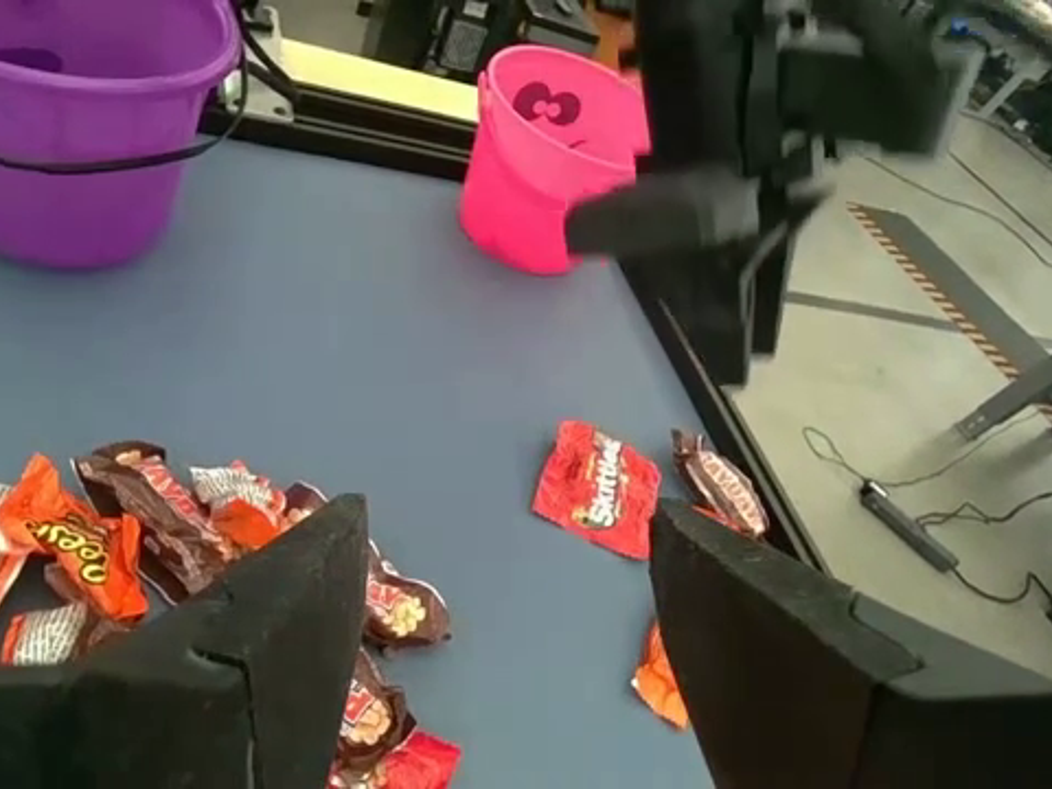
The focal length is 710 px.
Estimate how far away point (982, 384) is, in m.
2.653
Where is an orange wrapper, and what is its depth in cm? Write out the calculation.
Position in the image: (51, 524)
Edges: (10, 493), (138, 580)
Size in pixels = sqrt((138 - 10)**2 + (580 - 493)**2) = 155 px
True size ~ 5.9 cm
Distance = focal length * true size / size in pixels = 710 * 5.9 / 155 = 27.0 cm
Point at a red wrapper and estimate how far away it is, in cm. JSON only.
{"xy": [601, 483], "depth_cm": 42.0}
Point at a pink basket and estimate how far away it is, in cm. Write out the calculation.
Position in the image: (562, 119)
Edges: (540, 271), (572, 55)
Size in pixels = sqrt((572 - 540)**2 + (271 - 55)**2) = 218 px
True size ~ 17.0 cm
Distance = focal length * true size / size in pixels = 710 * 17.0 / 218 = 55.4 cm
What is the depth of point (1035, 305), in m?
3.380
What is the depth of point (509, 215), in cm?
51.3
